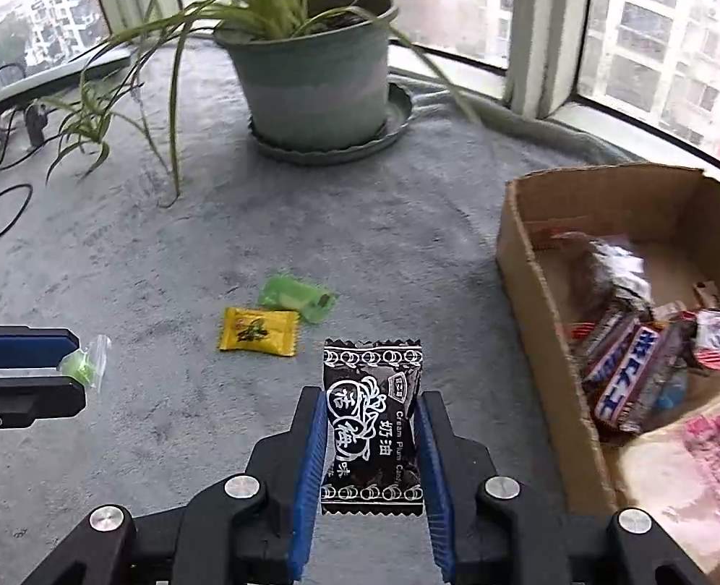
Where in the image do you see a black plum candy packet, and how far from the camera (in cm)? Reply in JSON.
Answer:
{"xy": [371, 424], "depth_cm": 11.7}

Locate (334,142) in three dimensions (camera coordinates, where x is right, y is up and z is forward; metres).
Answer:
(-0.021, 0.123, 0.353)

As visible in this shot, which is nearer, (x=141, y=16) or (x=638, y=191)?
(x=638, y=191)

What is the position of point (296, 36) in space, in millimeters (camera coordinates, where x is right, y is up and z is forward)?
(-50, 201, 307)

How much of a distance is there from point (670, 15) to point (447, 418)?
0.380 m

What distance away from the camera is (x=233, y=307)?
27.3cm

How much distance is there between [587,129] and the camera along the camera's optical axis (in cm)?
34.9

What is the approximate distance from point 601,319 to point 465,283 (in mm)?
89

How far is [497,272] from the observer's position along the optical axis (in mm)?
276

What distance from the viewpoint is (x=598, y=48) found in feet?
1.042

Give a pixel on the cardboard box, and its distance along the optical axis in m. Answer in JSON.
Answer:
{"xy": [536, 295], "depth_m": 0.201}

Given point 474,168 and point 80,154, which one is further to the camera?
point 80,154

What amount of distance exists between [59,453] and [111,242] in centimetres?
18.2

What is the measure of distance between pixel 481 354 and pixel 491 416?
0.038m

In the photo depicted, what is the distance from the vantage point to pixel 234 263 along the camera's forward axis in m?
0.302

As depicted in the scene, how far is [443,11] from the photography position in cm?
39.6

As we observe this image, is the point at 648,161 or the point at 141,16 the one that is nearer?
the point at 648,161

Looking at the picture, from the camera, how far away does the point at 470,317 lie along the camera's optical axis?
0.258 m

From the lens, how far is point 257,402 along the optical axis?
23.7 centimetres
